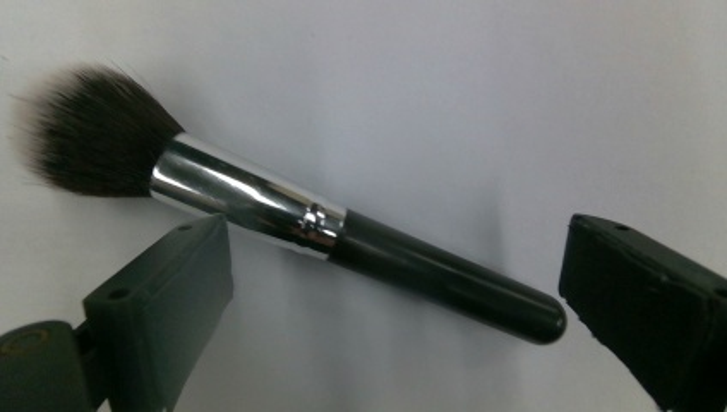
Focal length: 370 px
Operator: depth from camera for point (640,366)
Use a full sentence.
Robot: Point (640,366) is at a depth of 72 mm.
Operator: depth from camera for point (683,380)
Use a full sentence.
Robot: Point (683,380) is at a depth of 63 mm.
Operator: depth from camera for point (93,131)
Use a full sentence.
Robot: Point (93,131) is at a depth of 91 mm.
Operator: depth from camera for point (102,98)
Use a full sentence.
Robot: Point (102,98) is at a depth of 92 mm.
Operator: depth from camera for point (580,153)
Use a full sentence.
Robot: Point (580,153) is at a depth of 128 mm.
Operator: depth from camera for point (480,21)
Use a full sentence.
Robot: Point (480,21) is at a depth of 122 mm.
